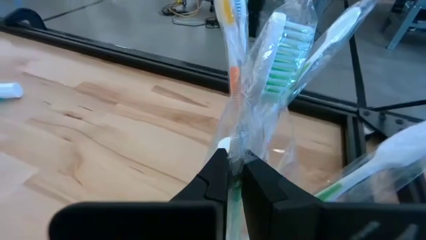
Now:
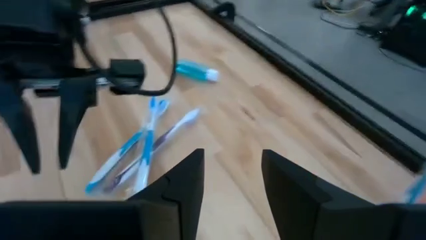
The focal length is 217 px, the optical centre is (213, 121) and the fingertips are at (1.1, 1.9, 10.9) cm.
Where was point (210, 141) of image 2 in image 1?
[16, 169]
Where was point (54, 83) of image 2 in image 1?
out of view
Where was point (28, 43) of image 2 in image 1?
out of view
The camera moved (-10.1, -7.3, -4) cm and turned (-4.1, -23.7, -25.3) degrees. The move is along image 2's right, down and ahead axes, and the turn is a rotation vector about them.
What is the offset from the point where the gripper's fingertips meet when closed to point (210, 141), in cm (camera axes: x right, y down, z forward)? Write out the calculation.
Same point in image 1: (16, 169)
Lens distortion: small
Corrected for the turn = (16, 169) rotated by (4.1, 23.7, 25.3) degrees = (140, 93)
Parallax in x = 140 - 210 = -70 px
Pixels from centre = 140 - 213 = -73 px
Depth = (focal length × move right - pixels from centre × move ahead) / parallax = (217 × (-10.1) - (-73) × (-4)) / (-70) = (-2191.7 - 292) / (-70) = -2483.7 / (-70) = 35.5 cm
Right of the camera = (x - centre x) × depth / focal length = (210 - 213) × 35.5 / 217 = -0.5 cm
Down from the camera = (y - centre y) × depth / focal length = (141 - 121) × 35.5 / 217 = 3.3 cm
From the fingertips = (right, down, depth) - fingertips = (-0.5, 3.3, 35.5) - (1.1, 1.9, 10.9) = (-1.6, 1.4, 24.6) cm
Would the fingertips close on that exact spot? no
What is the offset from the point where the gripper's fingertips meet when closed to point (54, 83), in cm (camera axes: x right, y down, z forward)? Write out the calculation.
Same point in image 1: out of view, so can't triangulate
Depth ≈ 20.1 cm
Right of the camera = (x - centre x) × depth / focal length = (54 - 213) × 20.1 / 217 = -14.7 cm
Down from the camera = (y - centre y) × depth / focal length = (83 - 121) × 20.1 / 217 = -3.5 cm
From the fingertips = (right, down, depth) - fingertips = (-14.7, -3.5, 20.1) - (1.1, 1.9, 10.9) = (-15.8, -5.4, 9.2) cm
Would the fingertips close on that exact spot? no
